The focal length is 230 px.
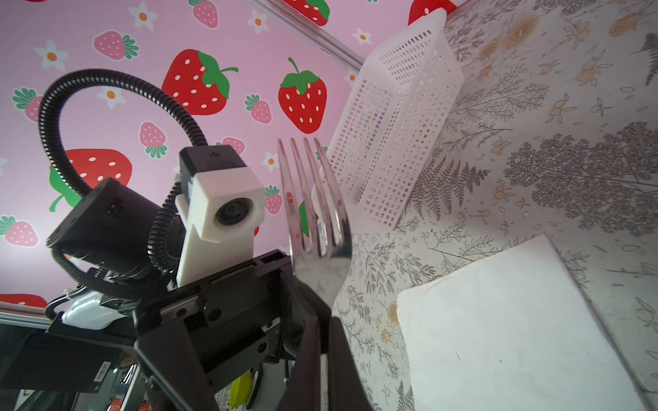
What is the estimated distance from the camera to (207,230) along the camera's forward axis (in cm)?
11.7

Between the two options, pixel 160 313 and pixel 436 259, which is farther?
pixel 436 259

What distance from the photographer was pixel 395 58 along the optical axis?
1.517ft

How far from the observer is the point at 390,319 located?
0.360m

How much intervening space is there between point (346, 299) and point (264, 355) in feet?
1.083

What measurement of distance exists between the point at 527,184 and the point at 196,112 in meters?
0.778

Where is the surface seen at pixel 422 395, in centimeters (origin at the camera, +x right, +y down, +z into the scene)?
(11.6, 21.9, 27.6)

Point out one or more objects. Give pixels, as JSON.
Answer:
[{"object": "tines", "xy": [320, 197]}]

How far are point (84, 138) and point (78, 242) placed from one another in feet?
2.261

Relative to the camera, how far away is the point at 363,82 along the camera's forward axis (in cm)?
53.5

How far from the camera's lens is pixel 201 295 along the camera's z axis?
0.460 feet

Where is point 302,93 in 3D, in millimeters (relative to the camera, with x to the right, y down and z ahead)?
(-79, -334, 770)

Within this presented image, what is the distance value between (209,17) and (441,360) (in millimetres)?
904

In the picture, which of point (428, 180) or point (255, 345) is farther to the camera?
point (428, 180)

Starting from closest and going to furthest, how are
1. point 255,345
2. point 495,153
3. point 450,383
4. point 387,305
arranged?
point 255,345, point 450,383, point 495,153, point 387,305

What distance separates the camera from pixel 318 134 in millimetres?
807

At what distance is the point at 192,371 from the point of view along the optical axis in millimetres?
108

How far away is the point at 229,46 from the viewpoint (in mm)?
685
